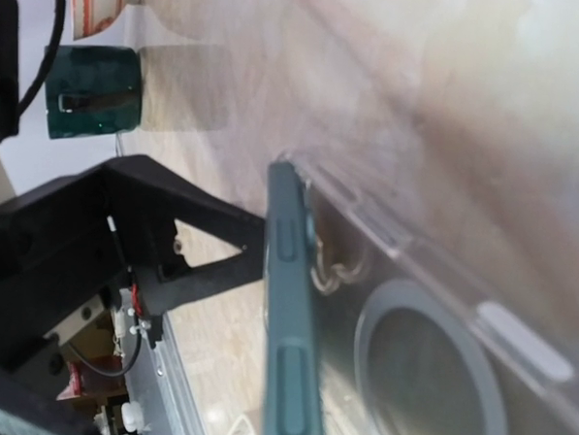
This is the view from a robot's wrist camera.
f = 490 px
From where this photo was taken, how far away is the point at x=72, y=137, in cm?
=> 43.1 centimetres.
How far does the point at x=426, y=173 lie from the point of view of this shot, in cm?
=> 10.6 centimetres.
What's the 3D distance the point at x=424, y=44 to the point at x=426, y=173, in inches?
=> 1.1 inches.
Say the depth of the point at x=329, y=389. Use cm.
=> 15.3 centimetres.
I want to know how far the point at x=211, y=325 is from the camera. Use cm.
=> 28.5 centimetres.
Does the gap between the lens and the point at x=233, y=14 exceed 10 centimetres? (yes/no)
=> Yes.
